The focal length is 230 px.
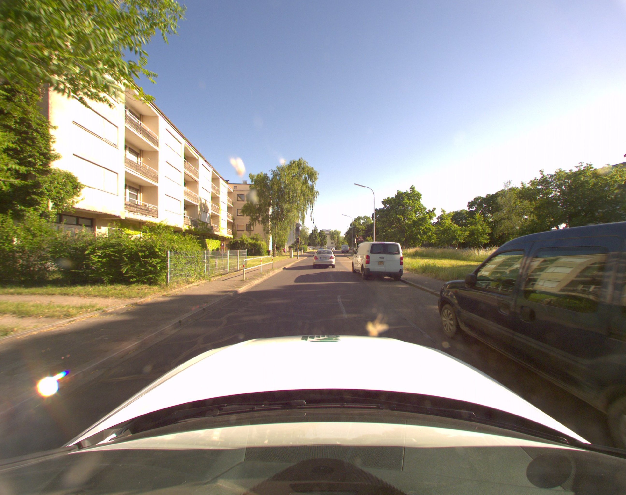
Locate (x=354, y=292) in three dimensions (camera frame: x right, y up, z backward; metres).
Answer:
(1.29, -1.58, -8.07)

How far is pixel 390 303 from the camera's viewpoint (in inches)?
257

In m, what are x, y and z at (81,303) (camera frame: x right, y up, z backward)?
(-6.04, -1.46, -6.01)

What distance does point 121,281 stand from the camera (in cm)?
812

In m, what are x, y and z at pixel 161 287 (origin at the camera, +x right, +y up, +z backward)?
(-5.16, -1.35, -7.76)

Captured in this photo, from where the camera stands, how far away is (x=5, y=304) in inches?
219

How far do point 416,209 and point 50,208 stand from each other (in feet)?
156

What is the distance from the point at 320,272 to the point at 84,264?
1055 centimetres

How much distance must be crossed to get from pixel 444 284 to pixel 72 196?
15.7m

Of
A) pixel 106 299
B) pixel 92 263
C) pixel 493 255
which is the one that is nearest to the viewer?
pixel 493 255

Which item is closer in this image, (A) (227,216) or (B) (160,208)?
(B) (160,208)

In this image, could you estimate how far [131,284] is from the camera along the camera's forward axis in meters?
7.74

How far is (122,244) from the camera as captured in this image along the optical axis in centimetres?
775

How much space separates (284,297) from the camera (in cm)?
733

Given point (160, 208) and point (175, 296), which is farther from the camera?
point (160, 208)

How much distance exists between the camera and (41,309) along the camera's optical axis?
5201mm

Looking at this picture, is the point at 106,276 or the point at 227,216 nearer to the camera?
the point at 106,276

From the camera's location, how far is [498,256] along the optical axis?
304cm

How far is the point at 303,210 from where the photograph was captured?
31.2m

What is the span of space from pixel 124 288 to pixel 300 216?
26912 millimetres

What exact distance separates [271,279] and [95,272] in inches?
260

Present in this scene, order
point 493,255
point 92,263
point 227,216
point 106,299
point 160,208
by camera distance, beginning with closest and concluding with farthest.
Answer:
1. point 493,255
2. point 106,299
3. point 92,263
4. point 160,208
5. point 227,216

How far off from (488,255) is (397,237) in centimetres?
4314
